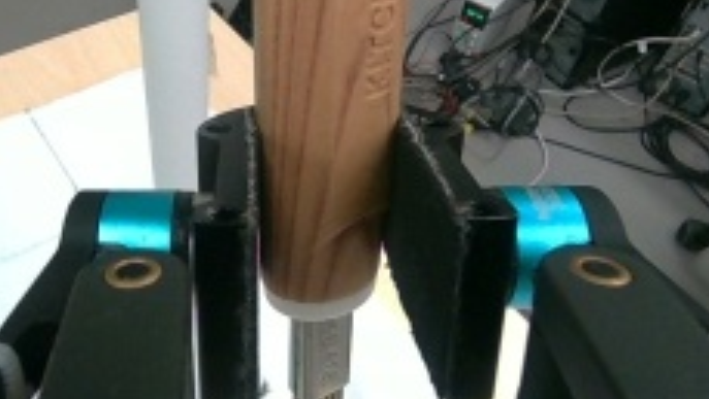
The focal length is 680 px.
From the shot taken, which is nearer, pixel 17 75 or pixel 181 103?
pixel 181 103

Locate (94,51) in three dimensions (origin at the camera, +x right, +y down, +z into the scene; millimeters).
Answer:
(-243, -138, 594)

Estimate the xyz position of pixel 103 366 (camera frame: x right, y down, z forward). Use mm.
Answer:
(-21, 14, 55)

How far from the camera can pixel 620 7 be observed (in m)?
1.48

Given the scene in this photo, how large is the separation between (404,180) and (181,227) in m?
0.03

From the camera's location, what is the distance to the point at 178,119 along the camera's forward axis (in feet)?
0.63

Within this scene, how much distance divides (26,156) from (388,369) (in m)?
0.31

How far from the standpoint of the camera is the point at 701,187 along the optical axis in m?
1.53

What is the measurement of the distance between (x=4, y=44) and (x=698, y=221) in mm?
1503

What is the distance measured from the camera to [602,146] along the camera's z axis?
156.0cm

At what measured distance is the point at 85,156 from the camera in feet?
1.64

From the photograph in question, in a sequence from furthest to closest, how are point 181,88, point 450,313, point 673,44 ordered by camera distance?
point 673,44
point 181,88
point 450,313

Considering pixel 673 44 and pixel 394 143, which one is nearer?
pixel 394 143

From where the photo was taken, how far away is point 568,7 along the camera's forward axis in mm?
1524

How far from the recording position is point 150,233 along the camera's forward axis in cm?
7.9

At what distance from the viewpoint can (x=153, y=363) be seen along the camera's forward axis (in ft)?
0.18

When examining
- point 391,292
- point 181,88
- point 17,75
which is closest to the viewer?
point 181,88

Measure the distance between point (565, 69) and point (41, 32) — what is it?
1219 mm

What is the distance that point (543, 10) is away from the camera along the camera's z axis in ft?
5.19

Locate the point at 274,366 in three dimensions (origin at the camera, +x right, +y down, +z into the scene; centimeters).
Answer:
(-5.0, 10.0, 41.4)

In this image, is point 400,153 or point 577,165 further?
point 577,165

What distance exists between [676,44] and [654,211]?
351 mm
